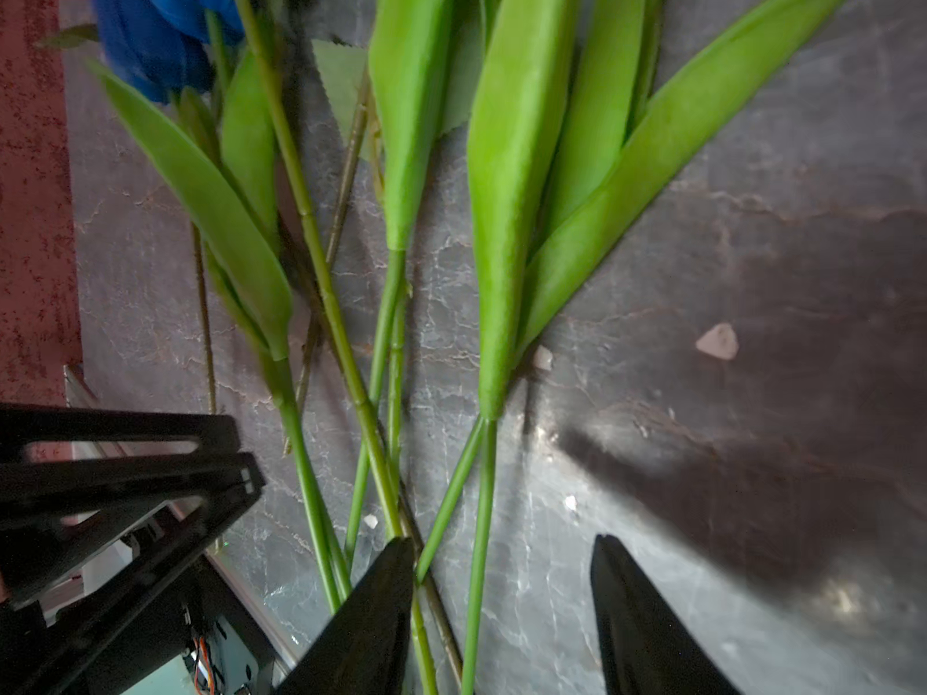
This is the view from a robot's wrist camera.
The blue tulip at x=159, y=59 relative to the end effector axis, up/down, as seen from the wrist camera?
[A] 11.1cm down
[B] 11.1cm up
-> [B] 11.1cm up
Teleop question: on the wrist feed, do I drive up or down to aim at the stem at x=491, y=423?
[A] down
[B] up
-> [B] up
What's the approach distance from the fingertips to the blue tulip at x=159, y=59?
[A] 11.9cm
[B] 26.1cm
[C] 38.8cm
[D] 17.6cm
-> [A] 11.9cm
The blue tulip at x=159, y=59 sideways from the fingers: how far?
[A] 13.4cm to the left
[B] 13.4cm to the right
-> [A] 13.4cm to the left
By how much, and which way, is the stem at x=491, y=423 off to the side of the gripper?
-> 0.3cm to the left
